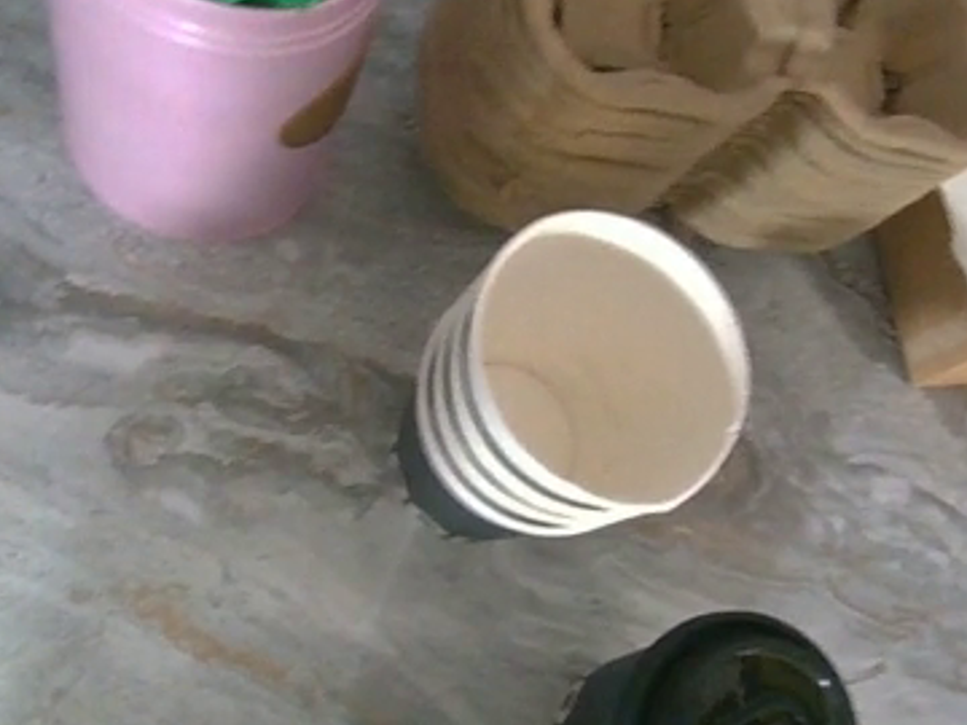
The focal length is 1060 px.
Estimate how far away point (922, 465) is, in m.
0.534
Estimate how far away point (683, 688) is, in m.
0.330
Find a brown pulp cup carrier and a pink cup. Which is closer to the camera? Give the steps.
Brown pulp cup carrier: pixel (651, 33), depth ≈ 39.5 cm
Pink cup: pixel (200, 106), depth ≈ 33.1 cm
Compare the depths: 33.1 < 39.5
Closer: pink cup
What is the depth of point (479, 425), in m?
0.295
